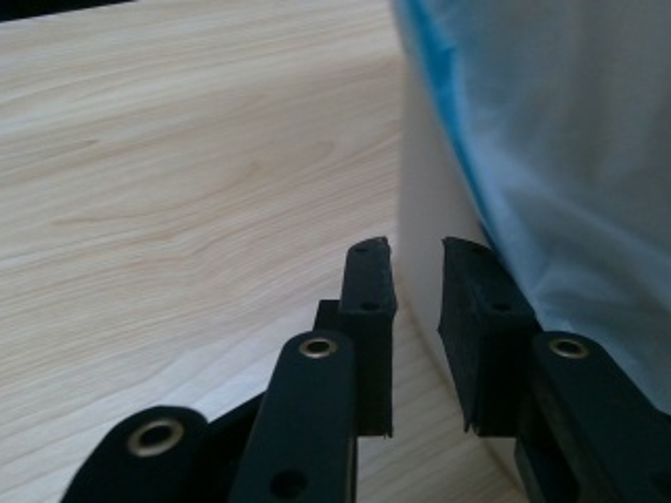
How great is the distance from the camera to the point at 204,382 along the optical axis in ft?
0.555

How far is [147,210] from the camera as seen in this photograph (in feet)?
0.741

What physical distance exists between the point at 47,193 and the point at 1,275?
0.165 feet

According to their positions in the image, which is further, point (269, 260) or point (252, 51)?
point (252, 51)

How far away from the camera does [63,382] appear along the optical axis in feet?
0.560

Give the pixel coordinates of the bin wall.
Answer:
(426, 177)

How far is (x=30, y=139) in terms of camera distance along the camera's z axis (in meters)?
0.265

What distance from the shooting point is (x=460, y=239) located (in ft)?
0.347

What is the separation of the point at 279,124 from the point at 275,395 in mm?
229

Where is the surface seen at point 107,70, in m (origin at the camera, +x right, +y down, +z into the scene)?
(-0.150, -0.121, 0.314)

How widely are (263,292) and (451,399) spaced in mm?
86

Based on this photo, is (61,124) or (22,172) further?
(61,124)

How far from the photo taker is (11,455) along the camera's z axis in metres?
0.156

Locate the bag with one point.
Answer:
[648,158]

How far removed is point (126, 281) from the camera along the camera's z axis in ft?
0.651

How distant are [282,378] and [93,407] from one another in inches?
5.13

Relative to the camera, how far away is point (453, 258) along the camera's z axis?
9.5 cm

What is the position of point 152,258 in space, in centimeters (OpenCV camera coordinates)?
(-8.0, 0.3, 20.6)
